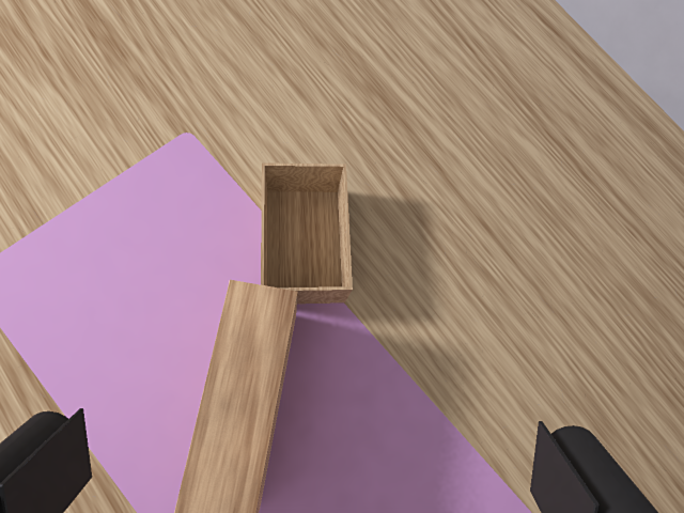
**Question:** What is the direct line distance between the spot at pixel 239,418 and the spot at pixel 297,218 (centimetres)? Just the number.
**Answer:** 25.5

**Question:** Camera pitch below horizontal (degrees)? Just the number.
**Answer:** 72

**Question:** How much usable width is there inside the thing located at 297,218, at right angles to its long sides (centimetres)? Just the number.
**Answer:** 8.6

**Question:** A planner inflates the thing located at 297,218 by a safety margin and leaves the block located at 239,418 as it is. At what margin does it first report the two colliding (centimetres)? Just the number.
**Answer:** 0.5

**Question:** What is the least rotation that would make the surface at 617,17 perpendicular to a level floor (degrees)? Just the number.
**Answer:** 0

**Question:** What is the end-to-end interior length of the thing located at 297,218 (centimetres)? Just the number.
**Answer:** 13.5

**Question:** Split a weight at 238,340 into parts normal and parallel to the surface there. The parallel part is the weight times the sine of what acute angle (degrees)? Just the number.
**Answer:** 0

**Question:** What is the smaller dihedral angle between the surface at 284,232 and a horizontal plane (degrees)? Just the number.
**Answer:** 0

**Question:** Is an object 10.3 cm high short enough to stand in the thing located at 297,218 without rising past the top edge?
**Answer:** No.

